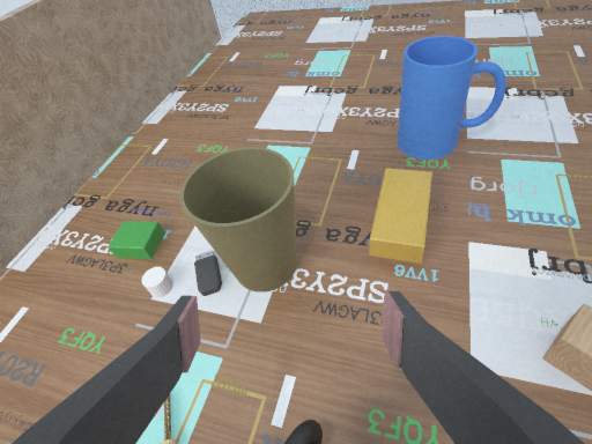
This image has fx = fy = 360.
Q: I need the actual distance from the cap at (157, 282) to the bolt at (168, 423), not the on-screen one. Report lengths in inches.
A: 5
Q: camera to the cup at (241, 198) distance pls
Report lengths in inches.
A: 13
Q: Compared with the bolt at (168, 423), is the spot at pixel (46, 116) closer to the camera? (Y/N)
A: N
